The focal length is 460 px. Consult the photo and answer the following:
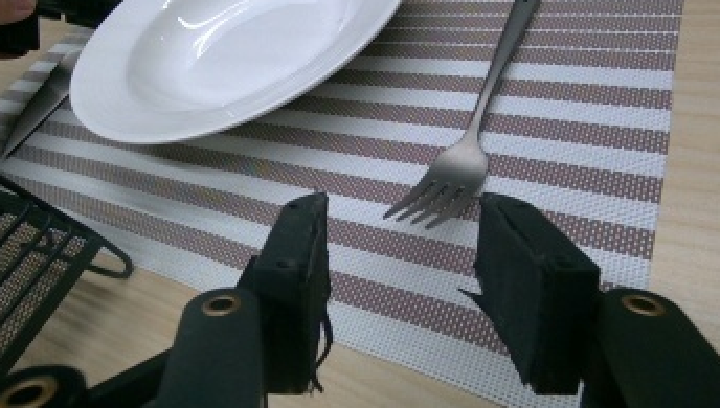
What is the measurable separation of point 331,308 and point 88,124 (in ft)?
0.52

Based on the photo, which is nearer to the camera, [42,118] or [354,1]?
[354,1]

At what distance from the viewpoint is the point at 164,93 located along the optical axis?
0.871 feet

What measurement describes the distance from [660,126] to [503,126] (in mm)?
59

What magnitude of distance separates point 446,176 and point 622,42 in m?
0.11

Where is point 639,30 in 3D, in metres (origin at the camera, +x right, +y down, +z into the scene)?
(0.128, -0.080, 0.205)

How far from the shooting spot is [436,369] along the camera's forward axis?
14.7cm

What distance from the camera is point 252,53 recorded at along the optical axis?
27.5 centimetres

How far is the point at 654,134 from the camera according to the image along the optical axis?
17.3 cm

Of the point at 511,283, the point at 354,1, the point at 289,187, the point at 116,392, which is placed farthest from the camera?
the point at 354,1

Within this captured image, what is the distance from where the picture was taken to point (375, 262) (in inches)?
6.93

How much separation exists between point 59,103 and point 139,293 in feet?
0.66

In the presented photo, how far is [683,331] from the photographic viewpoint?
0.06 metres

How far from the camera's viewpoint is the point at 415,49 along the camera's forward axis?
243mm

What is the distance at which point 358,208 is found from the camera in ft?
0.63

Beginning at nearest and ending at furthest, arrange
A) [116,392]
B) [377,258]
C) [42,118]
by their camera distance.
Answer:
[116,392] < [377,258] < [42,118]

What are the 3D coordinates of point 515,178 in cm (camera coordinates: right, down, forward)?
(6.2, -1.0, 17.9)

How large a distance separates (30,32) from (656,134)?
360 mm

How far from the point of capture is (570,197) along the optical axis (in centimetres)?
16.8

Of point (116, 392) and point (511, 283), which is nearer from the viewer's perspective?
point (116, 392)

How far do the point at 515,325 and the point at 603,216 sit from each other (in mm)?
99

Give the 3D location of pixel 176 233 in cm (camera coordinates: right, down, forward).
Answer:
(-8.7, 1.4, 21.6)

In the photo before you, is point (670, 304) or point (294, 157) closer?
point (670, 304)
